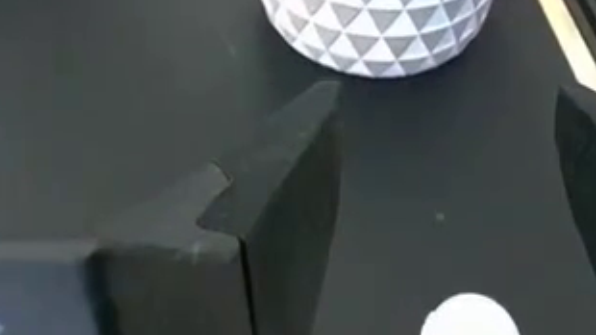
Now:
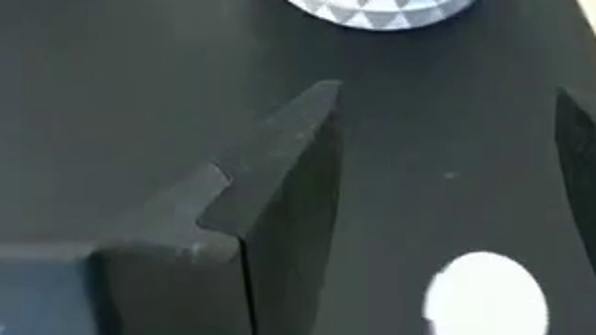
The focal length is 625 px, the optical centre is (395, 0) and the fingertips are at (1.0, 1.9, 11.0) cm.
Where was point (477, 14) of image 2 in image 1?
[468, 60]
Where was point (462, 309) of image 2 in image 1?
out of view
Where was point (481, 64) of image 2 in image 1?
[472, 109]
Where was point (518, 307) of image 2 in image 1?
out of view
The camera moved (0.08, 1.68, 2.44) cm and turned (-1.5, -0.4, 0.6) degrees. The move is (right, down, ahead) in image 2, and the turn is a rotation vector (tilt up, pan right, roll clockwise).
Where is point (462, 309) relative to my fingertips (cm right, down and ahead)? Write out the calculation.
In image 1: out of view, so can't triangulate
Estimated depth: about 15.0 cm
Right of the camera = (x - centre x) * depth / focal length = (462 - 395) * 15.0 / 625 = 1.6 cm
Down from the camera = (y - centre y) * depth / focal length = (309 - 0) * 15.0 / 625 = 7.4 cm
From the fingertips = (right, down, depth) - fingertips = (1.6, 7.4, 15.0) - (1.0, 1.9, 11.0) = (0.6, 5.5, 4.0) cm
Between the fingers? no
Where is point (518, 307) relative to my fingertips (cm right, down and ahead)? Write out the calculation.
In image 1: out of view, so can't triangulate
Estimated depth: about 15.0 cm
Right of the camera = (x - centre x) * depth / focal length = (518 - 395) * 15.0 / 625 = 3.0 cm
Down from the camera = (y - centre y) * depth / focal length = (307 - 0) * 15.0 / 625 = 7.4 cm
From the fingertips = (right, down, depth) - fingertips = (3.0, 7.4, 15.0) - (1.0, 1.9, 11.0) = (2.0, 5.5, 4.0) cm
Between the fingers? no
